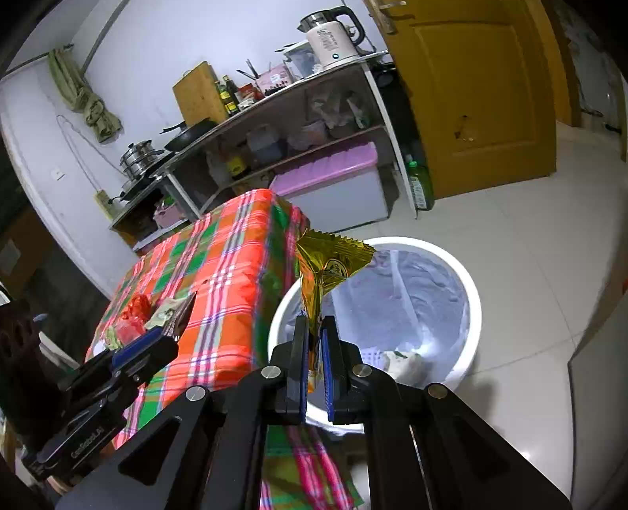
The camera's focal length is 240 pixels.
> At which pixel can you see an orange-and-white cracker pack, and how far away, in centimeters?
This image doesn't seem to have an orange-and-white cracker pack in it.
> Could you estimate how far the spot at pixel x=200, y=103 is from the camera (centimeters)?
I'd say 108.4 cm.
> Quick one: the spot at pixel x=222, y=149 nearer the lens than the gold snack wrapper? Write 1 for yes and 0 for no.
0
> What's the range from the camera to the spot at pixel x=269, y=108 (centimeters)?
Around 114.2 cm.
